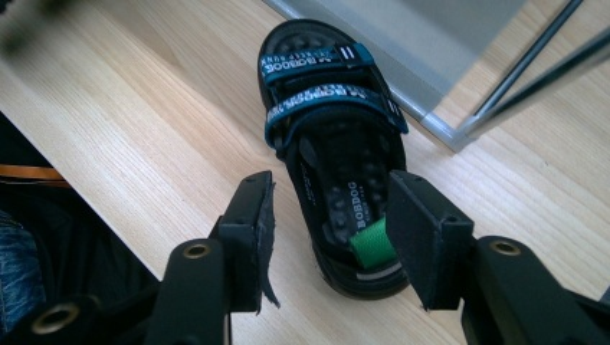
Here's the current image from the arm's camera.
which one closer to camera, pixel [118, 325] or pixel [377, 178]? Answer: pixel [118, 325]
which one closer to camera, pixel [570, 177] or pixel [522, 270]? Answer: pixel [522, 270]
which one closer to camera, pixel [102, 63] or pixel [325, 232]? Answer: pixel [325, 232]
Find the distance between pixel [580, 311] and the camera. (in centimetres) Answer: 5.1
Measure the straight-line distance from pixel [118, 325] to pixel [580, 311]. (in centimetres) Answer: 8.2
What is the true 3D distance from pixel [325, 232] to pixel [102, 63] (centimetres)? Answer: 22.5
